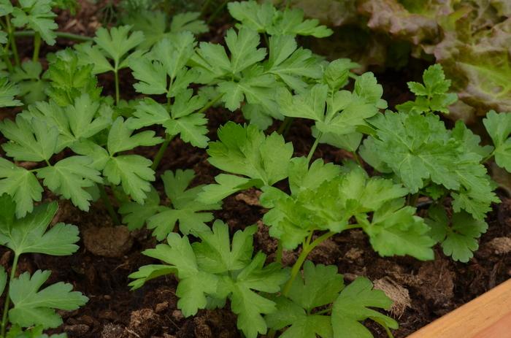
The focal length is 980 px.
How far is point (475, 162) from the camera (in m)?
0.56
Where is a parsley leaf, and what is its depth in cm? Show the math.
Position in the image: (431, 158)
Edges: (371, 120), (496, 201)
Size in the image = sqrt((496 - 371)^2 + (201 - 120)^2) = 149 px
Physical size ≈ 8.4 cm
Depth = focal length * physical size / size in the image = 980 * 8.4 / 149 = 55.2 cm
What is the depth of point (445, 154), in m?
0.55
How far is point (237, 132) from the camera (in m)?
0.55
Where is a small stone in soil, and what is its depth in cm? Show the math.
Position in the image: (108, 241)
Edges: (83, 239), (132, 242)
Size in the image = sqrt((132 - 83)^2 + (242 - 239)^2) = 49 px
Physical size ≈ 3.0 cm
Depth = focal length * physical size / size in the image = 980 * 3.0 / 49 = 60.0 cm
